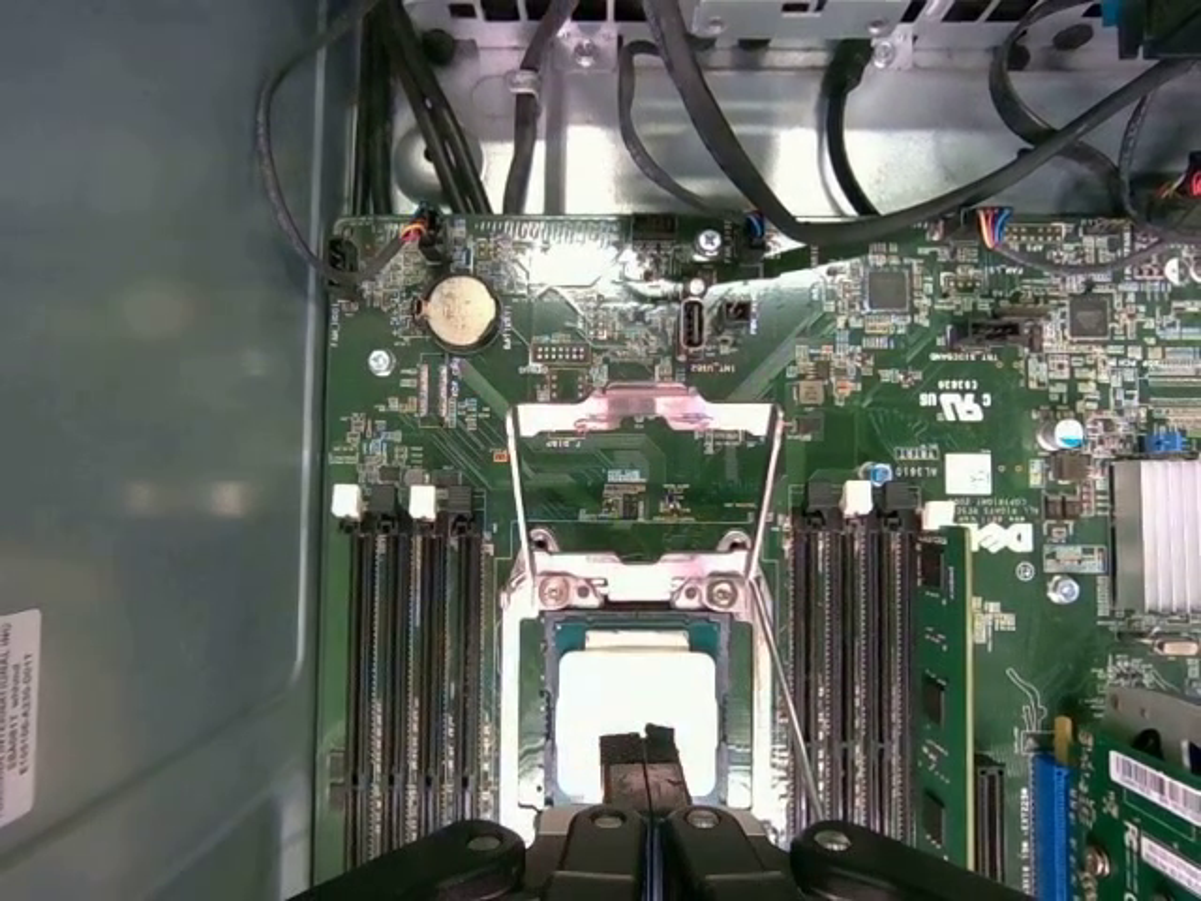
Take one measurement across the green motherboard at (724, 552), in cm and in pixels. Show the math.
Physical span ≈ 22.7 cm
Edges: (325, 543), (1143, 562)
Apparent span = √((1143 - 325)² + (562 - 543)²) = 818 px
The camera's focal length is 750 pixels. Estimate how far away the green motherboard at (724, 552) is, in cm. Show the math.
Distance from the camera = focal length · physical span / apparent span = 750 · 22.7 / 818 = 20.8 cm
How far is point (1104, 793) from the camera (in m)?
0.18
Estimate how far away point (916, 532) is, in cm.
20.2
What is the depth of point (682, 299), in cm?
20.9
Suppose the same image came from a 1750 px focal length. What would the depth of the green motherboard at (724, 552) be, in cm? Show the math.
Distance from the camera = focal length · physical span / apparent span = 1750 · 22.7 / 818 = 48.6 cm
